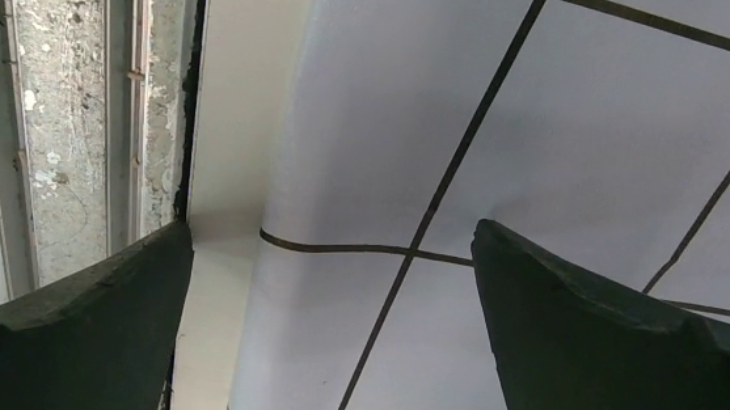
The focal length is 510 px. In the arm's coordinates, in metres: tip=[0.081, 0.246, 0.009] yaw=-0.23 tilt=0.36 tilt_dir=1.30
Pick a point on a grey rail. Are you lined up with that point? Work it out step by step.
Grey rail: pixel (119, 54)
Where the gripper would land: (330, 225)
Error right in the picture ≈ -0.051 m
Error up in the picture ≈ 0.053 m
Picture right, in the arm's axes = (cos(yaw), sin(yaw)) = (cos(-0.23), sin(-0.23)) = (0.974, -0.228)
Picture up, in the arm's axes = (-sin(yaw), cos(yaw)) = (0.228, 0.974)
Move = error right × picture right + error up × picture up = -0.051 × (0.974, -0.228) + 0.053 × (0.228, 0.974) = (-0.038, 0.063) m
Target = tip + move = (0.081, 0.246) + (-0.038, 0.063) = (0.043, 0.309) m
Distance to move = √((-0.038)² + 0.063²) = 0.074 m
Lined up (within 0.02 m)? 0.074 ≥ 0.02, so no
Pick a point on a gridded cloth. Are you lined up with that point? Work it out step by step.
Gridded cloth: pixel (505, 119)
Where the gripper would land: (330, 225)
Error right in the picture ≈ 0.047 m
Error up in the picture ≈ 0.034 m
Picture right, in the arm's axes = (cos(yaw), sin(yaw)) = (cos(-0.23), sin(-0.23)) = (0.974, -0.228)
Picture up, in the arm's axes = (-sin(yaw), cos(yaw)) = (0.228, 0.974)
Move = error right × picture right + error up × picture up = 0.047 × (0.974, -0.228) + 0.034 × (0.228, 0.974) = (0.054, 0.022) m
Target = tip + move = (0.081, 0.246) + (0.054, 0.022) = (0.135, 0.268) m
Distance to move = √(0.054² + 0.022²) = 0.058 m
Lined up (within 0.02 m)? 0.058 ≥ 0.02, so no
